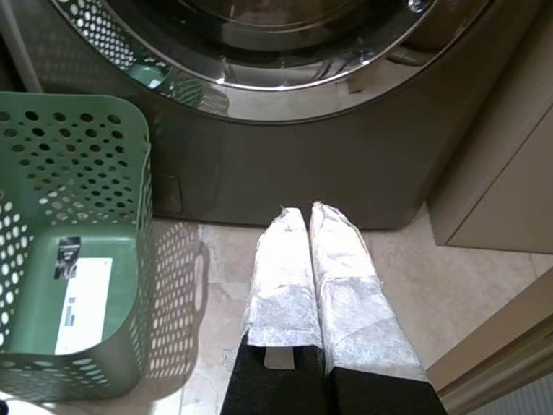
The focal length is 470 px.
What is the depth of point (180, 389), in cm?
74.6
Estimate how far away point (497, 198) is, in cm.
79.6
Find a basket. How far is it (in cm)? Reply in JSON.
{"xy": [9, 292], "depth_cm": 75.5}
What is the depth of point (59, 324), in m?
0.778
